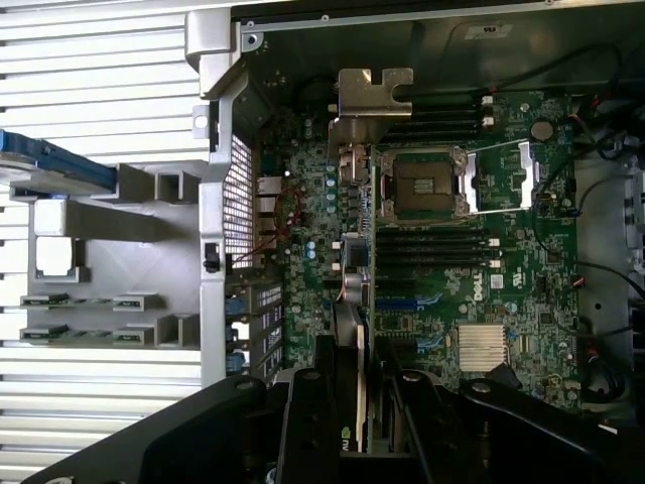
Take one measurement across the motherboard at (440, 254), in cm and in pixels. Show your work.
Actual span: about 28.9 cm
Opposite edges: (276, 262), (575, 249)
Apparent span = sqrt((575 - 276)^2 + (262 - 249)^2) = 299 px
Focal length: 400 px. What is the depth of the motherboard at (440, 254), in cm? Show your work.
Depth = focal length * actual span / apparent span = 400 * 28.9 / 299 = 38.7 cm
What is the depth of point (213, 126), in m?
0.280
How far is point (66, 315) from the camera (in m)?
0.450
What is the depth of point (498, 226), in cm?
38.1
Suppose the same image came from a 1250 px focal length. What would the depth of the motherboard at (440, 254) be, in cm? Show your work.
Depth = focal length * actual span / apparent span = 1250 * 28.9 / 299 = 120.8 cm
